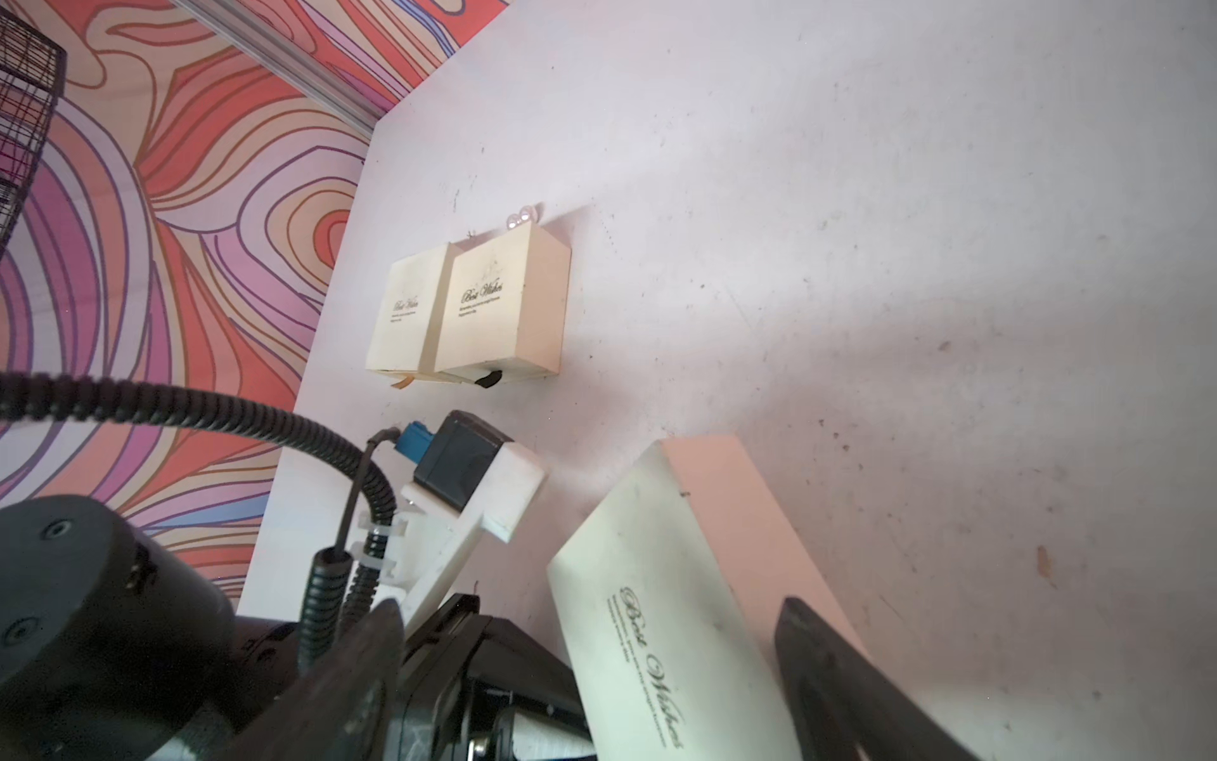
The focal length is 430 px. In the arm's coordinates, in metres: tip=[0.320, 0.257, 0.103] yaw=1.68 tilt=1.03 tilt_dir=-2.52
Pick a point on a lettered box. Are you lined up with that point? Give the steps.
Lettered box: at (657, 626)
Spot straight below the gripper: (657, 613)
Offset right in the picture ≈ 0.000 m
Offset up in the picture ≈ -0.003 m
Picture right, in the arm's axes = (cos(yaw), sin(yaw)) = (cos(1.68), sin(1.68)) = (-0.109, 0.994)
Picture up, in the arm's axes = (-sin(yaw), cos(yaw)) = (-0.994, -0.109)
Move = offset right · picture right + offset up · picture up = 0.000 · (-0.109, 0.994) + (-0.003) · (-0.994, -0.109) = (0.003, 0.000) m
New position = tip + move = (0.320, 0.257) + (0.003, 0.000) = (0.323, 0.257) m
Length of the move = √(0.003² + 0.000²) = 0.003 m
Lined up (within 0.02 m)? 0.003 < 0.02, so yes
